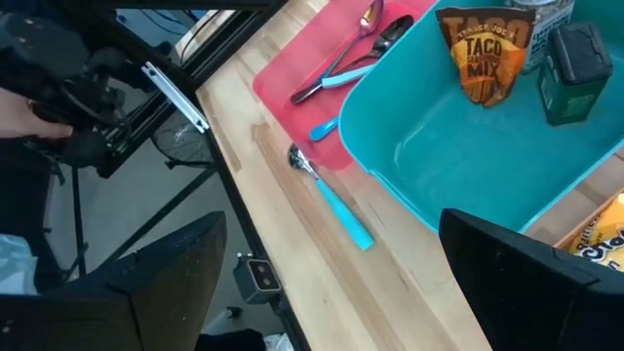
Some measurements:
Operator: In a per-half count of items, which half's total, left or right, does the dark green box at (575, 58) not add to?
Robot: Left
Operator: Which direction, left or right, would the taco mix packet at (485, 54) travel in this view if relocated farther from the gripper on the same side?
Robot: Right
